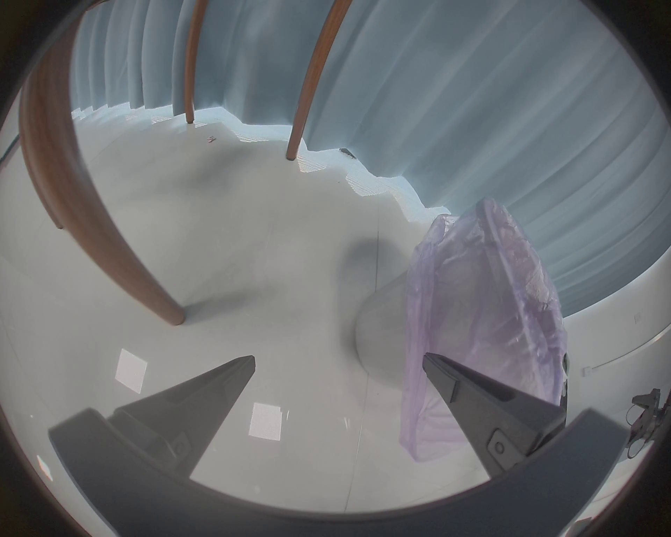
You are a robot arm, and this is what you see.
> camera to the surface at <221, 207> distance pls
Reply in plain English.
Depth: 0.293 metres.
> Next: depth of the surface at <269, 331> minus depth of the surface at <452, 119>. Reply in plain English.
Around -0.110 metres, I think.
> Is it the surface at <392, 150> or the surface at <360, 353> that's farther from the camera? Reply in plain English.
Probably the surface at <392, 150>.
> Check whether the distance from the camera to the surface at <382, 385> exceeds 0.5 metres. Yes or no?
no
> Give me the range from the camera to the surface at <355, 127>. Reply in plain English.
Looks like 0.426 metres.
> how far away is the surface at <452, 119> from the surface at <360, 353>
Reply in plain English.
It comes to 0.626 metres.
